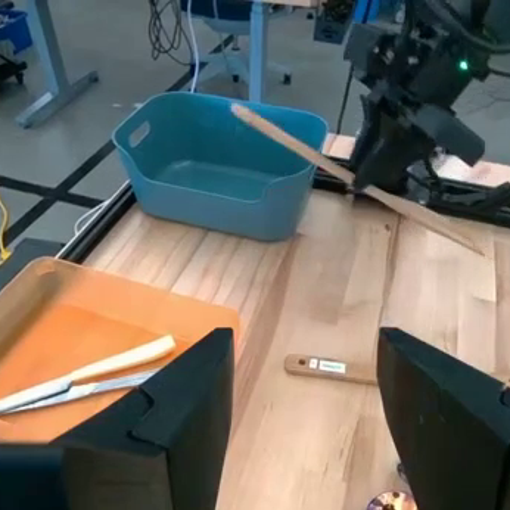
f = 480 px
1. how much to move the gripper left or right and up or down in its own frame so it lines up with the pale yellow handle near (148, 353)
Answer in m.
left: 0.136 metres / down: 0.202 metres
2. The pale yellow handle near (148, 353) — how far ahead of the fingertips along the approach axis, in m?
approximately 0.351 metres
